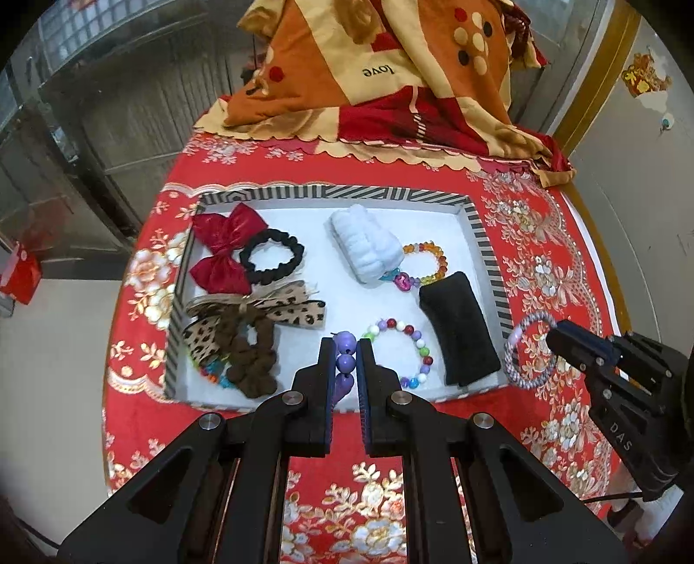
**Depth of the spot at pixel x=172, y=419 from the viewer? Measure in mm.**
200

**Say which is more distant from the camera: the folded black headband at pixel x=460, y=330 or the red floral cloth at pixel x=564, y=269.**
red floral cloth

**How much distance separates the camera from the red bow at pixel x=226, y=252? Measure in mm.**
260

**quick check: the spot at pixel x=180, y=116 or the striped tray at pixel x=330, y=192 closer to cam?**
striped tray at pixel x=330, y=192

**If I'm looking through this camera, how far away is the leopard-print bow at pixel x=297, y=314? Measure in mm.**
243

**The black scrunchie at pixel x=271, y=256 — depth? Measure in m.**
0.281

